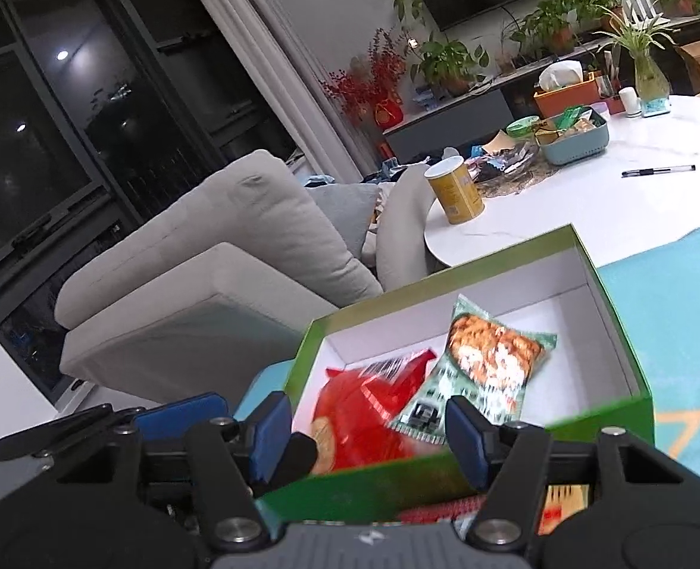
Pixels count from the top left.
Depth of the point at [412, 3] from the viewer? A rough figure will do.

2.0 metres

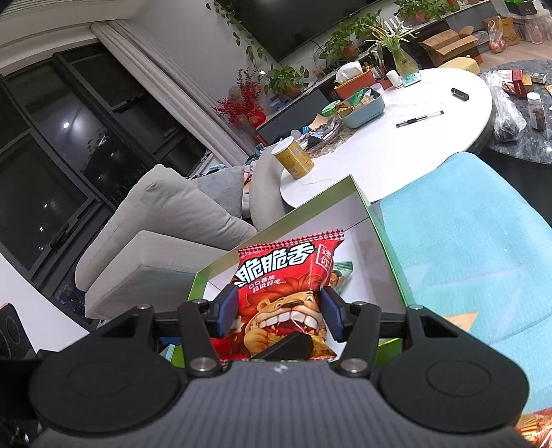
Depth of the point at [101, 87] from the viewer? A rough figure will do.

1.5 metres

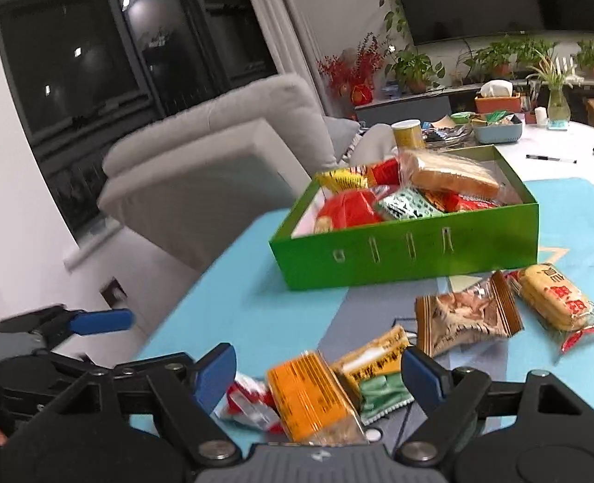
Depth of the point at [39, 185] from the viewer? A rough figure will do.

0.9 metres

